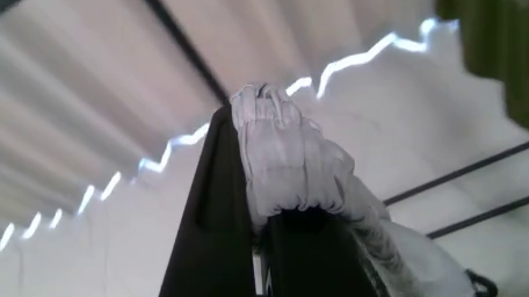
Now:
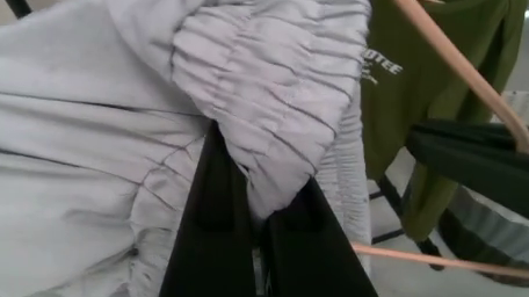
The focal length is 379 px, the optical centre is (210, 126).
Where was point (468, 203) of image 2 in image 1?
out of view
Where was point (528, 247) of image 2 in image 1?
out of view
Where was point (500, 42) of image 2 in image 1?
out of view
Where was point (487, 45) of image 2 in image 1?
out of view
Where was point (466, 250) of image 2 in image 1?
out of view
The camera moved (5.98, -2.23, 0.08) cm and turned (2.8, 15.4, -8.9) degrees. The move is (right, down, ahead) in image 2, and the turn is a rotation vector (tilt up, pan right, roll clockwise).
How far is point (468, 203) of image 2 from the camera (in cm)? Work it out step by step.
In image 1: out of view, so can't triangulate
Depth by eye ~ 95.3 cm
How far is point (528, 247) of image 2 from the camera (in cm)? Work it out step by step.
In image 1: out of view, so can't triangulate
Depth by eye ~ 89.6 cm
